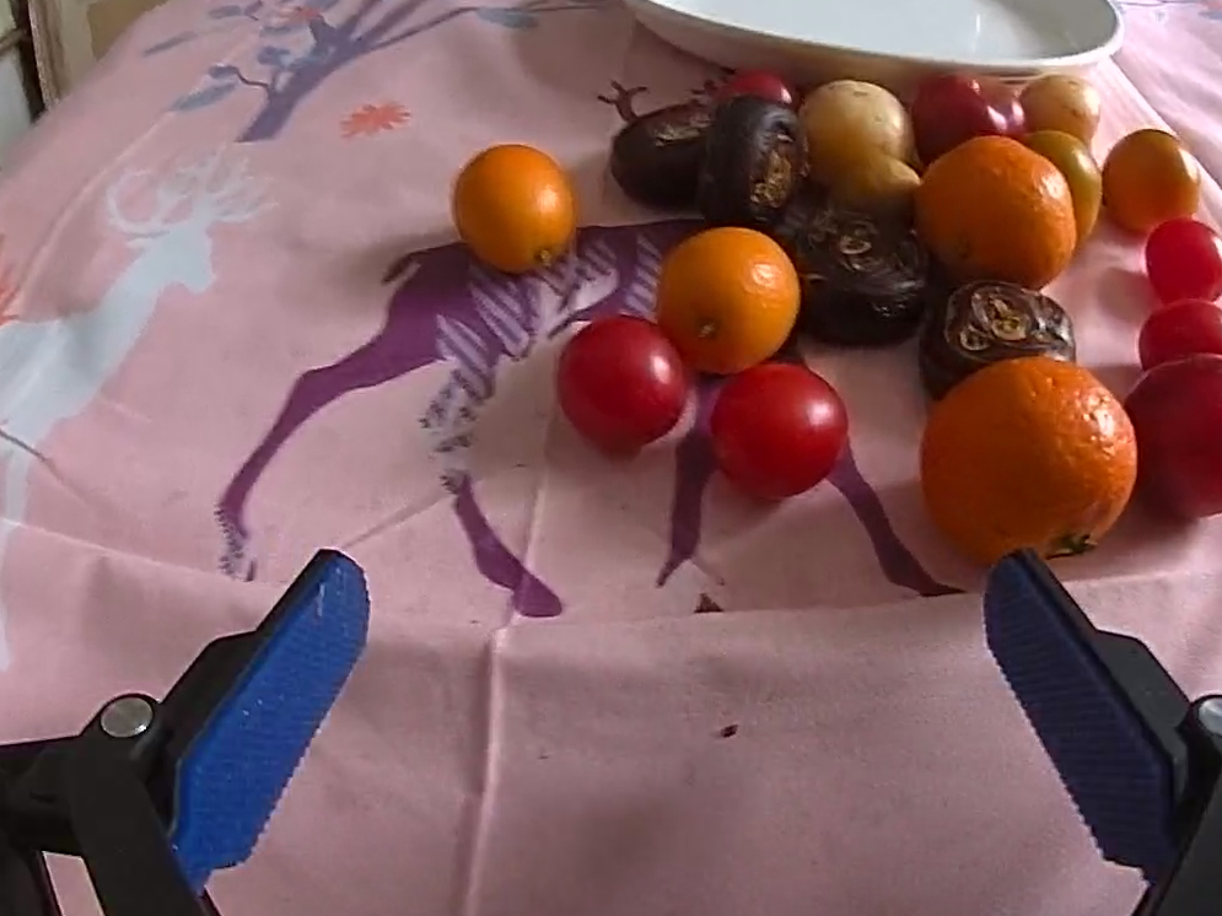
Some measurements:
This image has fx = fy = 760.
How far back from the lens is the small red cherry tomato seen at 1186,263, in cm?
19.7 cm.

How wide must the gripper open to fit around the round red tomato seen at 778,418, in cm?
3.0 cm.

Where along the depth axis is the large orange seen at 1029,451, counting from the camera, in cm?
12.8 cm.

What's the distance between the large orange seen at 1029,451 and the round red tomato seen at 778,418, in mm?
53 mm.

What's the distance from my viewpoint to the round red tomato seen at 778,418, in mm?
157 mm.

